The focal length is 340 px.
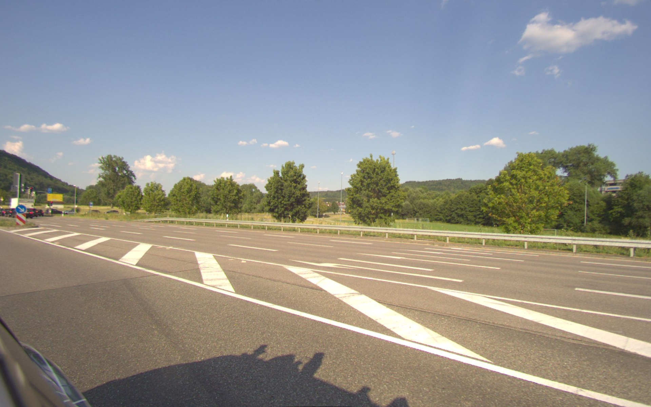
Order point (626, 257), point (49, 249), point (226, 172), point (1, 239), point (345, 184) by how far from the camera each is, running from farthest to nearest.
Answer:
point (226, 172) > point (345, 184) > point (626, 257) > point (1, 239) > point (49, 249)

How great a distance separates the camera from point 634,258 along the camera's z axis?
13427 mm

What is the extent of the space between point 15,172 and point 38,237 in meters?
15.6

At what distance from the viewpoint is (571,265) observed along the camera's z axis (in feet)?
33.4

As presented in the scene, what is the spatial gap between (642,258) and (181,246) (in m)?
17.2

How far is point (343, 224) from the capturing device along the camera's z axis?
24494 mm

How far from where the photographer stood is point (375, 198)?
37139 millimetres

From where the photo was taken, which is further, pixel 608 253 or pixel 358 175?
pixel 358 175

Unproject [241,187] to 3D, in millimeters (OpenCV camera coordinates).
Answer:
(-14060, -2588, 60306)

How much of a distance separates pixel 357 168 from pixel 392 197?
522 centimetres

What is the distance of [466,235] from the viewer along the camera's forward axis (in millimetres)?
23146

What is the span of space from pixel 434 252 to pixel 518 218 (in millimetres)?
19607

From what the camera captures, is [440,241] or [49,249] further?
[440,241]

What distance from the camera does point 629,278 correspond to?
792 centimetres

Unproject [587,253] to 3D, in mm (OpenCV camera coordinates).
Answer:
(11601, 2173, 14706)

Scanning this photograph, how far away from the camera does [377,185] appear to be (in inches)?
1469

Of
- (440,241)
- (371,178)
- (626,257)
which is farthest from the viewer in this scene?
(371,178)

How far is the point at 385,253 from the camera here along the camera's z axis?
447 inches

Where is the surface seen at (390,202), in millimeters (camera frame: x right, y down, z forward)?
(7610, 31, 36946)

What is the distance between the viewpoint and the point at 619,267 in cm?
1012

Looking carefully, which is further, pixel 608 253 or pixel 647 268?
pixel 608 253

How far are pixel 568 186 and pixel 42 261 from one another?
32043 mm

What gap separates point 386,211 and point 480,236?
1774cm
